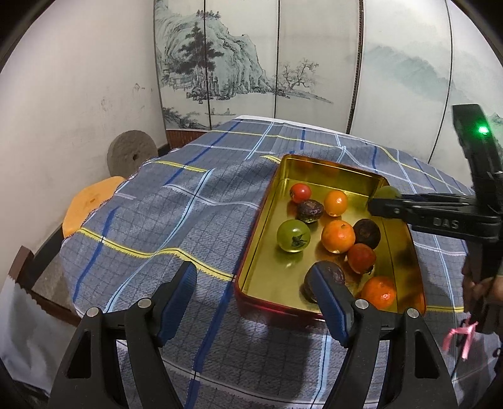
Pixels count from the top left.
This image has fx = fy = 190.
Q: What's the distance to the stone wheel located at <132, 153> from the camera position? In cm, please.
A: Around 124.9 centimeters
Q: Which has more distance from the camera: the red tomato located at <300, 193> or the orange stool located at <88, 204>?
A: The orange stool
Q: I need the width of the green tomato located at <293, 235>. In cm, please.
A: Around 3.7 centimeters
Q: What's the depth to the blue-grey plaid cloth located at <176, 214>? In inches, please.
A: Around 10.1 inches
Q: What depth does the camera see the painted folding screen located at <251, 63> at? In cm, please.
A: Around 92.7 centimeters
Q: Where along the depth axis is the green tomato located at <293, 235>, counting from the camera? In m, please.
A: Around 0.195 meters
